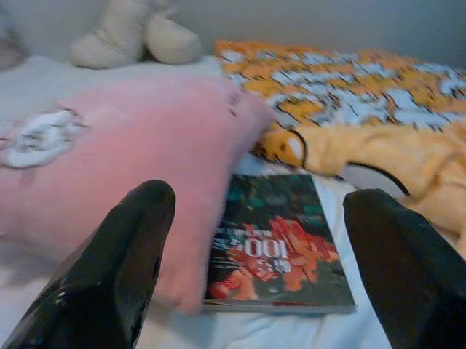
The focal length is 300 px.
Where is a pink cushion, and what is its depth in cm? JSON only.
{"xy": [177, 130], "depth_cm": 30.1}
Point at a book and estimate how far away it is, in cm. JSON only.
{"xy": [275, 263], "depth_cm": 29.6}
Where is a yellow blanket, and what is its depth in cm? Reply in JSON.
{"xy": [384, 108], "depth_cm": 65.0}
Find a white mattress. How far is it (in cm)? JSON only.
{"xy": [214, 329], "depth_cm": 25.7}
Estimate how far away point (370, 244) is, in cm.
8.6
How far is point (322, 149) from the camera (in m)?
0.44
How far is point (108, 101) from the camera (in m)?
0.32
